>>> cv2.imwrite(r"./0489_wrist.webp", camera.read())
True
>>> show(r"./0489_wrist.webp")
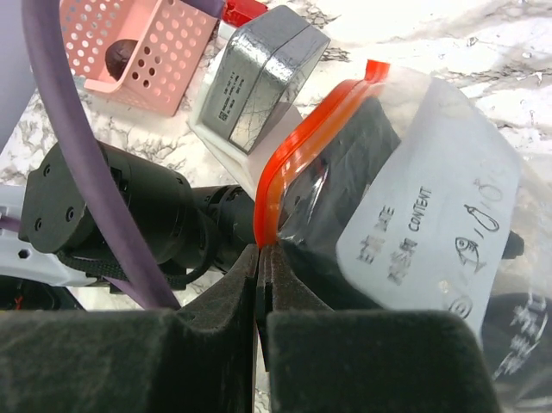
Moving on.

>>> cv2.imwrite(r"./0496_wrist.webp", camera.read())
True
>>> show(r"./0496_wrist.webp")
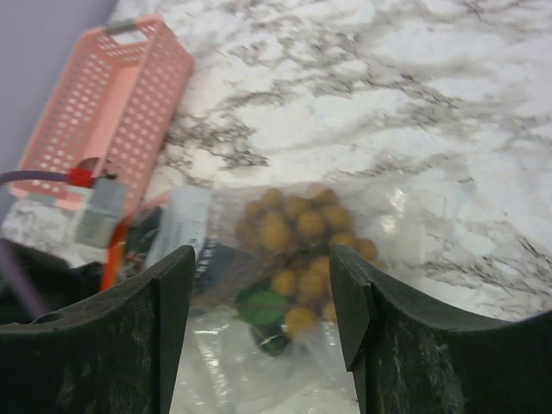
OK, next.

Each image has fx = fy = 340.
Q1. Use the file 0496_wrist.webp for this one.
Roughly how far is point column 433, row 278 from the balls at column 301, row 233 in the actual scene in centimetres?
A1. 11.8 centimetres.

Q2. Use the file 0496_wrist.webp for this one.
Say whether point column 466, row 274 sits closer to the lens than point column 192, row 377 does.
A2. Yes.

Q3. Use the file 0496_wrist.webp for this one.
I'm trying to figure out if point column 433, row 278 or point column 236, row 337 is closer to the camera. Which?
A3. Point column 433, row 278.

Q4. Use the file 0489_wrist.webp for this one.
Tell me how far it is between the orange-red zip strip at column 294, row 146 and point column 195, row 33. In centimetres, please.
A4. 34.5 centimetres.

